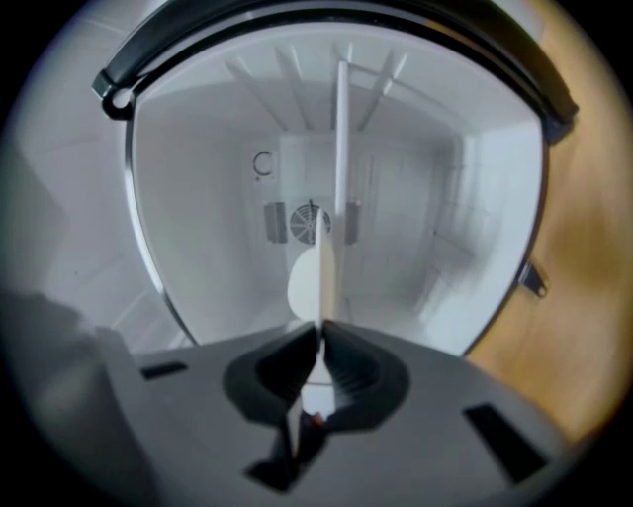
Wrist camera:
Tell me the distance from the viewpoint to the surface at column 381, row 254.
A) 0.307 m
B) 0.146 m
A)
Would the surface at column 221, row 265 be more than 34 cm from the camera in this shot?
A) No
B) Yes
A)
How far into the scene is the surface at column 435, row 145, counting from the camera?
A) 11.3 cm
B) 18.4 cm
B)
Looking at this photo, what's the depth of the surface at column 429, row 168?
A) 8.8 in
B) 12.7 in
A)
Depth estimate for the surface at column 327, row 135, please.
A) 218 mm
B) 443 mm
A)
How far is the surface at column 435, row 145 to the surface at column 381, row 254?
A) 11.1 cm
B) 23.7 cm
B)
